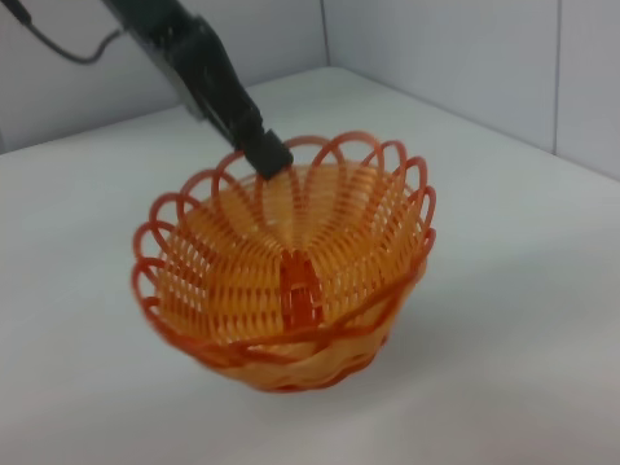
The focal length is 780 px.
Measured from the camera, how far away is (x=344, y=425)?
400 mm

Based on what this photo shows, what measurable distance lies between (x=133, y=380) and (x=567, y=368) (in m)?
0.243

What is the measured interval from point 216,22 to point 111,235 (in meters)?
0.374

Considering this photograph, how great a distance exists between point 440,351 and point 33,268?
333 mm

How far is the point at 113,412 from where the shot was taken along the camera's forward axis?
43.4 cm

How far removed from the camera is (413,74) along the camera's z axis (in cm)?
81.8

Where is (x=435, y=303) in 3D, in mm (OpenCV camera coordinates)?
(78, 44, 487)

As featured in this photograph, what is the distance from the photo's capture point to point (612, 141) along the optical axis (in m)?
0.594

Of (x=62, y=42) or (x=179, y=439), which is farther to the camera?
(x=62, y=42)

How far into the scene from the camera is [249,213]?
460mm

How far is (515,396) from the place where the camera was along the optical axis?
1.326ft

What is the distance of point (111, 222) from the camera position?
661mm

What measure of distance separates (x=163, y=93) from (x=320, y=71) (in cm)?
19.3

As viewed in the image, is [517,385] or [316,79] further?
[316,79]

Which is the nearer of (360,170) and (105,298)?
(360,170)

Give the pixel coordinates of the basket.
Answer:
[291,266]

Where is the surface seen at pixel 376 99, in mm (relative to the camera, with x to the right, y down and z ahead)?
(70, -142, 845)

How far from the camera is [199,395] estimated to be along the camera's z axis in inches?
17.20
